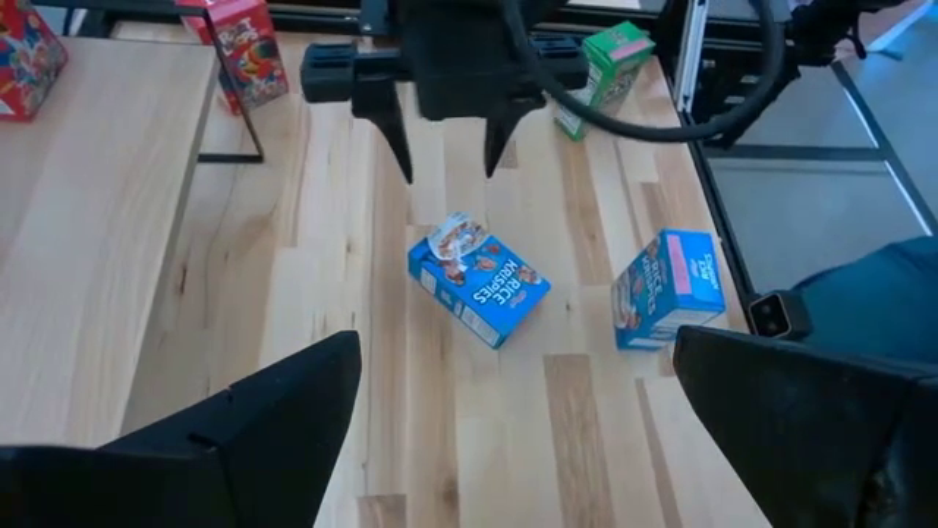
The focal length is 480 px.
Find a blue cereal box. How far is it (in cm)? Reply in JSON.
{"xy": [466, 269], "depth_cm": 45.1}
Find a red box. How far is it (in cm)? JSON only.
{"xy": [242, 22], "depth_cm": 46.2}
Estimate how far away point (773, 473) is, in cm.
7.8
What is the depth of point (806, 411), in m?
0.070
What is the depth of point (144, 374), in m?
0.279
